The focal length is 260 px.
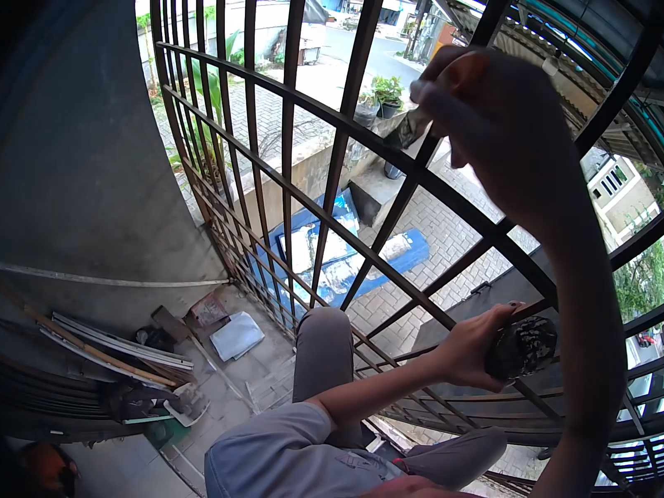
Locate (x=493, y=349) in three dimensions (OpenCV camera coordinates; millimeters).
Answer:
(220, 139, 279)

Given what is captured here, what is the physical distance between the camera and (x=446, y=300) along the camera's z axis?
249.2 cm

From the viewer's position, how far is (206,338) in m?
1.747

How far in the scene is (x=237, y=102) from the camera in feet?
11.386

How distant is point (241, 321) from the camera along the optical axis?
1.796 m

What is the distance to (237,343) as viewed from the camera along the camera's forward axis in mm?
1734

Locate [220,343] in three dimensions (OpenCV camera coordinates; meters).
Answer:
(-0.851, 0.703, 1.699)

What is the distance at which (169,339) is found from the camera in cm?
145.9

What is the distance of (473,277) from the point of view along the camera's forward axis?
2.660 metres

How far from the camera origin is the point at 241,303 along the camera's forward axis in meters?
1.965

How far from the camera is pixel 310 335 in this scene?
570 millimetres

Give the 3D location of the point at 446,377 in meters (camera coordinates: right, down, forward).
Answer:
(0.170, 0.195, 0.321)

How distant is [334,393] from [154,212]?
3.782 feet
